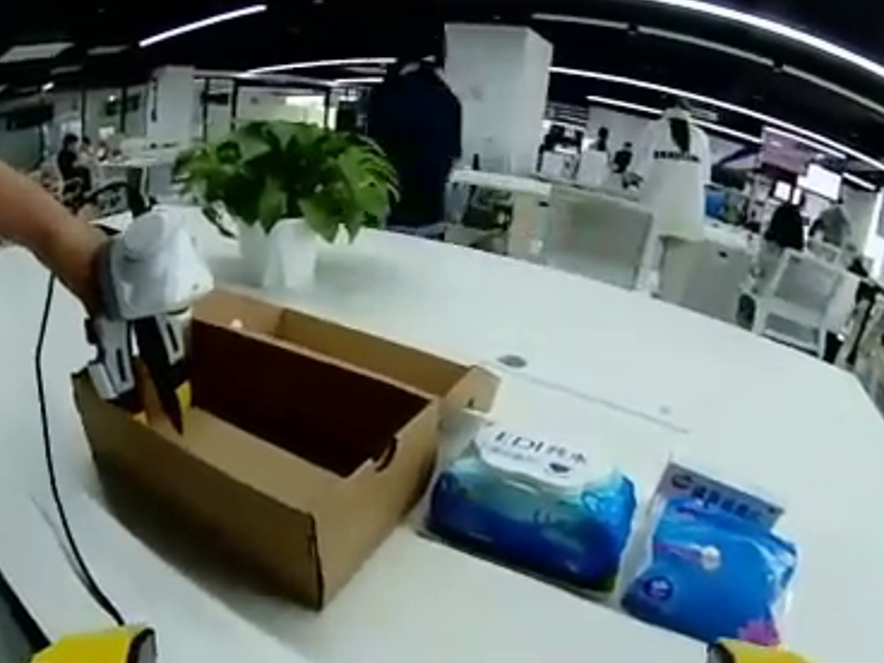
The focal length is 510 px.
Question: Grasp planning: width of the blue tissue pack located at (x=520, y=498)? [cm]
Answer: 9.7

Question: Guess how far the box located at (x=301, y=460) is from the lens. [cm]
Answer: 44.4

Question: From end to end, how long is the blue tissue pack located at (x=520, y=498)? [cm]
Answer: 14.4

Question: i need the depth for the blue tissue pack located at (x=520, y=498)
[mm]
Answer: 350

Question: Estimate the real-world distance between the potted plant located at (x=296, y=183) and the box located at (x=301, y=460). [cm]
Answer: 50.1

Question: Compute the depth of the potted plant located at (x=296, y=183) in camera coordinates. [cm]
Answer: 72.9

